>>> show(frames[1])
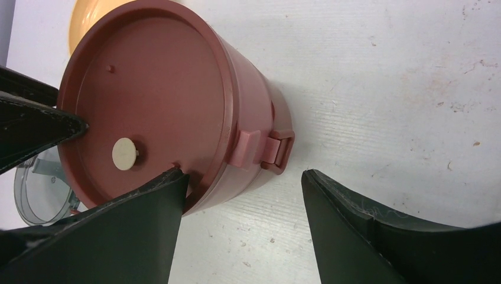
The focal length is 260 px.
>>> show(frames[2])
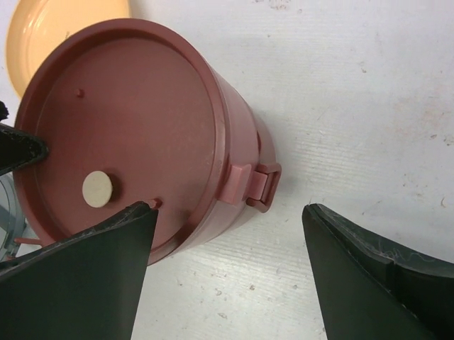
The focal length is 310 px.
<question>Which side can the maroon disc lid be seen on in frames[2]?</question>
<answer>left</answer>
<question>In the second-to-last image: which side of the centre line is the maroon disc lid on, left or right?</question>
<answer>left</answer>
